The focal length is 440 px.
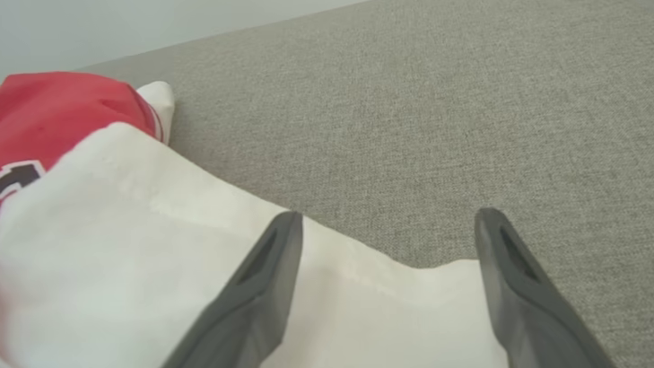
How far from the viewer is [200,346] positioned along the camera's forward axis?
0.244ft

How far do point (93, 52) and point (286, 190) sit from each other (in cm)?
55.0

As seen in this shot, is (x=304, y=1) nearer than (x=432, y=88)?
No

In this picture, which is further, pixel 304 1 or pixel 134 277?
pixel 304 1

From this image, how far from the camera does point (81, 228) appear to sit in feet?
0.49

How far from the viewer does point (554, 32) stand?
0.22 metres

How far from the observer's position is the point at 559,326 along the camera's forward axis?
68 mm

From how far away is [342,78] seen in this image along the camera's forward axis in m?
0.25

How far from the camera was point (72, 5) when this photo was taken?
59.4 centimetres

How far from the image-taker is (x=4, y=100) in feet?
0.73

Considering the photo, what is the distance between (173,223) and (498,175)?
0.12 metres

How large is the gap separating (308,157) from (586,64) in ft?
0.45

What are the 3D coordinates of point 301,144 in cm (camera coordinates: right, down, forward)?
(-1.0, -1.8, 21.0)

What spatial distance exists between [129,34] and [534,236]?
60.2 centimetres

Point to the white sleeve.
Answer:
(368,356)

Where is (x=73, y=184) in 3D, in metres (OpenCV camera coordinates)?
(-0.080, 0.000, 0.155)

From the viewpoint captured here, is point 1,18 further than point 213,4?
Yes

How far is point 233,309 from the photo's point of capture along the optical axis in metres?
0.08
